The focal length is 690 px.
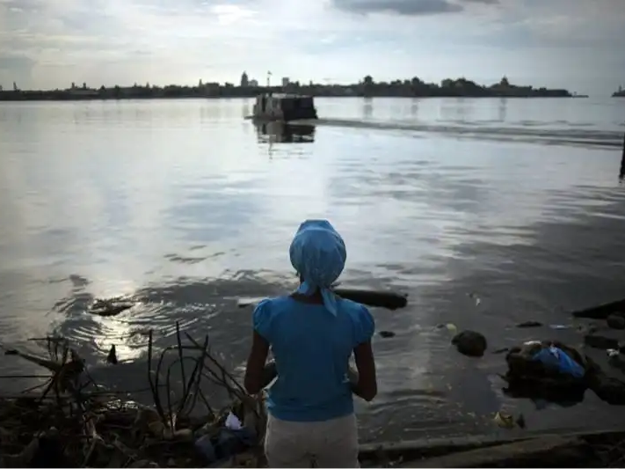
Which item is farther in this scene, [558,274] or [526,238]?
[526,238]

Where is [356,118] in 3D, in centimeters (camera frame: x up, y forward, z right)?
(764, 4560, 290)

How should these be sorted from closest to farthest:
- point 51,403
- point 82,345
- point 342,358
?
1. point 342,358
2. point 51,403
3. point 82,345

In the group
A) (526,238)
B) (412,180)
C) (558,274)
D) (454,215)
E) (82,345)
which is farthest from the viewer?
(412,180)

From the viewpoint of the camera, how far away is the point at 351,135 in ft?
94.4

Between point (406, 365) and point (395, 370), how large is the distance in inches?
4.6

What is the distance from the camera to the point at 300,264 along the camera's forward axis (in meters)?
1.86

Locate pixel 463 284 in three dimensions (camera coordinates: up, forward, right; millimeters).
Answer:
(-460, 6362, 1389)

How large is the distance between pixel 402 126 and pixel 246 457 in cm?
3322

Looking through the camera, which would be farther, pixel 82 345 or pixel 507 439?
pixel 82 345

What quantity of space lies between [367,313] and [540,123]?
3478 centimetres

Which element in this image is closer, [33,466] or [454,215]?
[33,466]

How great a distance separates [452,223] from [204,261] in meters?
3.65

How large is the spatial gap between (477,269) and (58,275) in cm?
412

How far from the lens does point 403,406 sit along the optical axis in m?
3.99

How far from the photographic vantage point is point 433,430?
3695 mm

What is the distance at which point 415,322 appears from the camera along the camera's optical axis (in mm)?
5369

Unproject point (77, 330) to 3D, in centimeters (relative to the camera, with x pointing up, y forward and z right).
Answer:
(-73, 526, -179)

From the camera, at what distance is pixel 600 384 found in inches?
163

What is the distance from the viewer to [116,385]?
14.1ft

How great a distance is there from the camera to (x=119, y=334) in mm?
5150

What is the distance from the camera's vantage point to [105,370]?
4521 millimetres

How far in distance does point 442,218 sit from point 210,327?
16.9 feet
